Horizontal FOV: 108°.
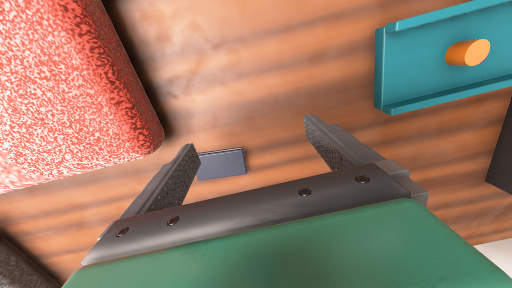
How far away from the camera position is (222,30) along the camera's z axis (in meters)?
0.197

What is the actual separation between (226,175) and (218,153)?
3.5 cm

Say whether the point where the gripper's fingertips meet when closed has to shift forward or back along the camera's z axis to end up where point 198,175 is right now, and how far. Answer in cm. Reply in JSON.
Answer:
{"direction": "forward", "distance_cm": 7.0}

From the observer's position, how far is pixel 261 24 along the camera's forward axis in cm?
19.6

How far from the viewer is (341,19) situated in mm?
198

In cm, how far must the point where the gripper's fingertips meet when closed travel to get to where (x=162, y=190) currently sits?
9.2

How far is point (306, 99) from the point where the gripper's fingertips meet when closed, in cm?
9.7

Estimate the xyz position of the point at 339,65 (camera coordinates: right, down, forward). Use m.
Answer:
(0.097, -0.091, 0.217)

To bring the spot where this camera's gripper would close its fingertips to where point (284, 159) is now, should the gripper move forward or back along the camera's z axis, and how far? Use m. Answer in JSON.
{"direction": "forward", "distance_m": 0.079}

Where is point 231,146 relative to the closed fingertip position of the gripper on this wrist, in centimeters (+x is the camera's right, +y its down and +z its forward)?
(-2.7, 0.7, 6.6)

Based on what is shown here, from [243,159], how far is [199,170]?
2.43 inches

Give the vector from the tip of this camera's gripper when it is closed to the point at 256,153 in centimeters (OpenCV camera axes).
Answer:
(0.7, 1.7, 7.2)

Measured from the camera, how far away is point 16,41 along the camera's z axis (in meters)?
0.146

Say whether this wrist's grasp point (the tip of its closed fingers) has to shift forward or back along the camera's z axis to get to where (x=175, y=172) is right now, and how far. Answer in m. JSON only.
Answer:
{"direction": "back", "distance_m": 0.047}

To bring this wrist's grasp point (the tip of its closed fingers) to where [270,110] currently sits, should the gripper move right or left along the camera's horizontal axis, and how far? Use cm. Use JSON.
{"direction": "right", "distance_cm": 2.4}

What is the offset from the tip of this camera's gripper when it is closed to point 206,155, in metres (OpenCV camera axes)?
(-0.059, 0.019, 0.058)

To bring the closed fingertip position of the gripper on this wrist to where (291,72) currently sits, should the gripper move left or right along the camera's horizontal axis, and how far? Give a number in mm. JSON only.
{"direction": "right", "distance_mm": 47}

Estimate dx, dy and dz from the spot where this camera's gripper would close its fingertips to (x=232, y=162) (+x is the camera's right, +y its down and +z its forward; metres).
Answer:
(-0.026, 0.029, 0.064)

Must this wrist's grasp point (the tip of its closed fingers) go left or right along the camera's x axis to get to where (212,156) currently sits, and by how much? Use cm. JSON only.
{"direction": "left", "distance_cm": 5.1}

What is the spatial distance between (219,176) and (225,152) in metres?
0.038
